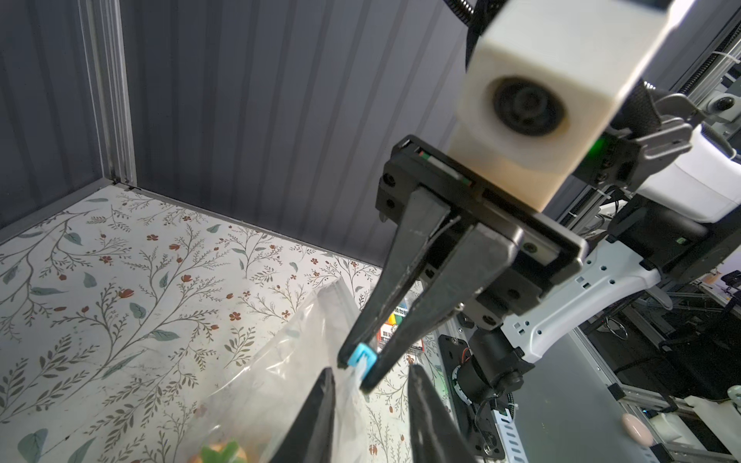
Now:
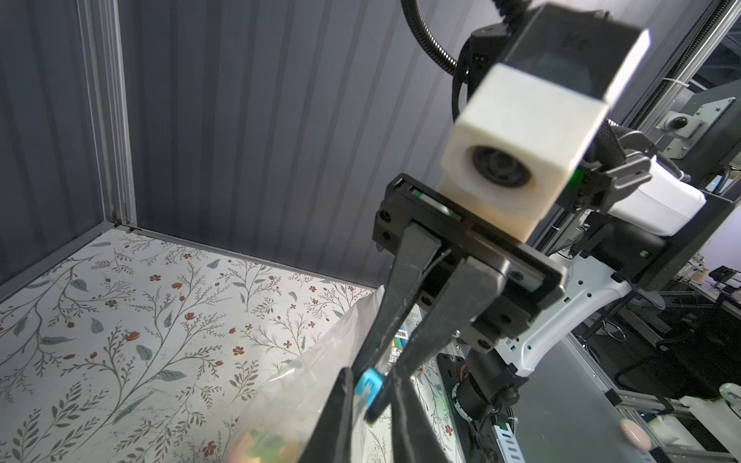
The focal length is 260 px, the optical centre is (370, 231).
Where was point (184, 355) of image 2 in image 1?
[179, 316]
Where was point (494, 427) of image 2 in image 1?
[494, 412]
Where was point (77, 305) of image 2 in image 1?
[71, 258]
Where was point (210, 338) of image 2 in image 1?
[207, 302]
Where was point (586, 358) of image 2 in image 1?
[591, 351]
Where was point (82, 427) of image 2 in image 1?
[71, 379]
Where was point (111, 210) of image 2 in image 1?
[110, 166]
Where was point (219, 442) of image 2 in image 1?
[210, 405]
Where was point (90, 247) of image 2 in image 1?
[87, 202]
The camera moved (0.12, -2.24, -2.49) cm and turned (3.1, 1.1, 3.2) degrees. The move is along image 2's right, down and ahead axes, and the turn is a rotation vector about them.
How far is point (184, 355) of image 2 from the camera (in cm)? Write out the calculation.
Match in image 1: (179, 316)
Lens distortion: small, but non-square pixels can throw off triangulation
Depth by eye ≈ 39.5 cm
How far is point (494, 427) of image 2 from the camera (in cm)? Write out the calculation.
Match in image 1: (494, 412)
Lens distortion: small, but non-square pixels can throw off triangulation
Depth by eye ≈ 48.5 cm
